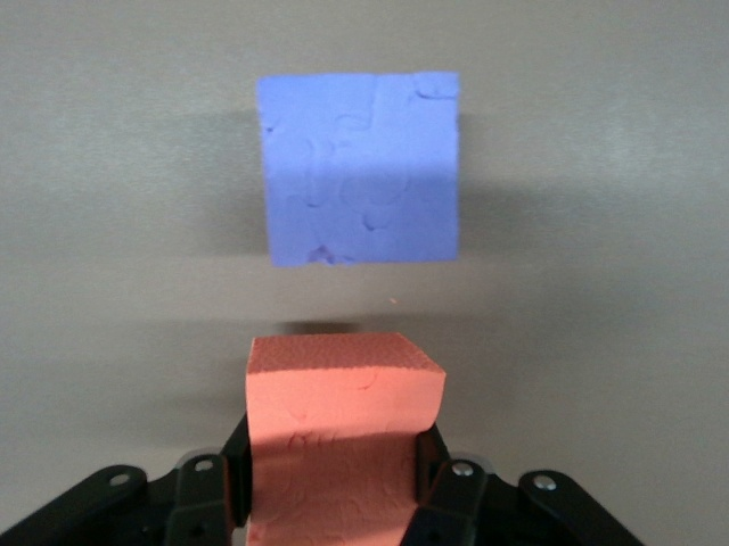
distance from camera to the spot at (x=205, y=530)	3.3 in.
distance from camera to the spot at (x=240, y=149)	7.4 in.
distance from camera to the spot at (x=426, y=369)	5.3 in.
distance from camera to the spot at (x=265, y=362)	5.4 in.
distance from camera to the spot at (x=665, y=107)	7.8 in.
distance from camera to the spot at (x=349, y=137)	5.3 in.
